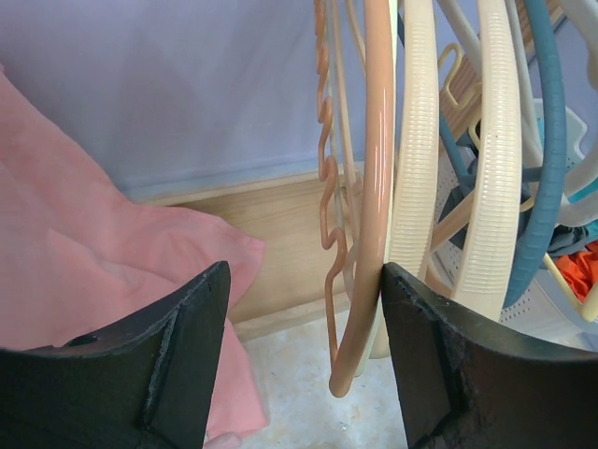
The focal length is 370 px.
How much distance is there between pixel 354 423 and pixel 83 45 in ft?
1.960

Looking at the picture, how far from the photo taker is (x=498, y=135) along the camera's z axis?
139 millimetres

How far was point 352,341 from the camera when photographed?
148mm

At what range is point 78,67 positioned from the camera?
1.482 ft

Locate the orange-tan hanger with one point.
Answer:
(374, 188)

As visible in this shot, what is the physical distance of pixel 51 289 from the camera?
0.371 metres

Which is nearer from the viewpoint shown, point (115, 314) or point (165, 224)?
point (115, 314)

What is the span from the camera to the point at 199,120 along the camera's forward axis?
58.3 cm

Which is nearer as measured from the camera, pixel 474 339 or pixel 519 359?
pixel 519 359

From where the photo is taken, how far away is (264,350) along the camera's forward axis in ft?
1.743

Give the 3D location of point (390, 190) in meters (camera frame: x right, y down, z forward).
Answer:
(0.032, -0.013, 0.134)

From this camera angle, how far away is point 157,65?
0.485 metres

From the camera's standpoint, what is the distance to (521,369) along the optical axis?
0.050 m

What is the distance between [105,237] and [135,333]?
470mm

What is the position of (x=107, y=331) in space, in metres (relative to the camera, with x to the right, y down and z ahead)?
(-0.045, 0.025, 0.084)

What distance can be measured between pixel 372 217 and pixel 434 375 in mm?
62

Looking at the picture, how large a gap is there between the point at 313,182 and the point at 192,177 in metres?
0.225
